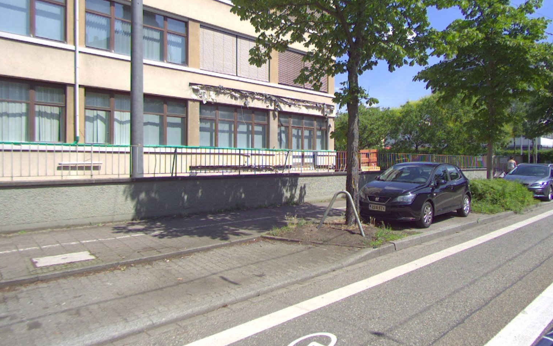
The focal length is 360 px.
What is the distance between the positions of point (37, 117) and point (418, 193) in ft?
49.6

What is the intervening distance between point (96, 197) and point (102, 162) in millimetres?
9422

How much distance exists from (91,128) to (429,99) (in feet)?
101

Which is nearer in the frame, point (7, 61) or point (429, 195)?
point (429, 195)

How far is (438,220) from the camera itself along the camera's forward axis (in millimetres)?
9024

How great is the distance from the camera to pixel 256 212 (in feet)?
31.6

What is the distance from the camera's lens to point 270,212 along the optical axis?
9.75 metres

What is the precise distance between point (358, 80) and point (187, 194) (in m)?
4.96

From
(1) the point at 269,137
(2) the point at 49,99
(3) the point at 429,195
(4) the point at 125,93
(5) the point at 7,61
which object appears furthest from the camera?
(1) the point at 269,137

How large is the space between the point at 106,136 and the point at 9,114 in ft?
12.7

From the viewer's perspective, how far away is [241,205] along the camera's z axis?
1027cm

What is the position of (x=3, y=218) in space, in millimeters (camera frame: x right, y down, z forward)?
(-5142, 822, 6638)

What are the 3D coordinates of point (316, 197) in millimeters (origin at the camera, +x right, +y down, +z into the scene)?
(1378, 825, 12553)

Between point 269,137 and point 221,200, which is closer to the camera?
point 221,200

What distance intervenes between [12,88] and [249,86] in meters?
11.9

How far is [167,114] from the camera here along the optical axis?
18.4 meters

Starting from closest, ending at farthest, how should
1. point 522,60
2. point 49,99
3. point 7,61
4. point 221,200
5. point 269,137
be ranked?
point 221,200 < point 522,60 < point 7,61 < point 49,99 < point 269,137

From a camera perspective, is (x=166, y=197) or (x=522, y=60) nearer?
(x=166, y=197)

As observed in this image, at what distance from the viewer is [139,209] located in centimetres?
837

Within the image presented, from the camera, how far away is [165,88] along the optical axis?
18.1m

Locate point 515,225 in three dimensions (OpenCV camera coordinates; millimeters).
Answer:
(5719, 1193, 8879)

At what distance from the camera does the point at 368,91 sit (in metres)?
7.11

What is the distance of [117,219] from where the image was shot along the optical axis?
8.05m
